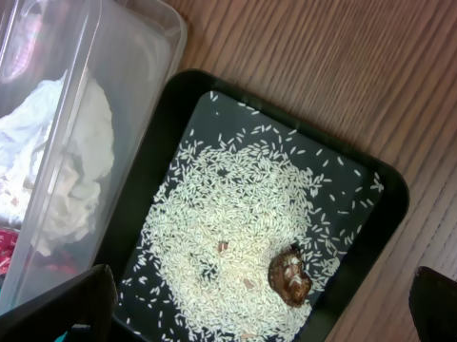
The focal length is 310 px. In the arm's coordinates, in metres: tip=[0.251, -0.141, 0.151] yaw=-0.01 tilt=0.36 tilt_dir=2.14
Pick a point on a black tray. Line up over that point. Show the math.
Black tray: at (192, 84)
Where the gripper would land: (301, 188)
Gap right in the image ≈ -0.084 m
Gap up in the image ≈ 0.082 m
Image right, in the arm's axes = (cos(yaw), sin(yaw)) = (cos(-0.01), sin(-0.01)) = (1.000, -0.010)
Image up, in the arm's axes = (-sin(yaw), cos(yaw)) = (0.010, 1.000)
Move = gap right × image right + gap up × image up = -0.084 × (1.000, -0.010) + 0.082 × (0.010, 1.000) = (-0.083, 0.083) m
Goal = tip + move = (0.251, -0.141) + (-0.083, 0.083) = (0.168, -0.058) m
Length of the move = √((-0.083)² + 0.083²) = 0.117 m
Lined up before the move (within 0.02 m)? 0.117 ≥ 0.02, so no
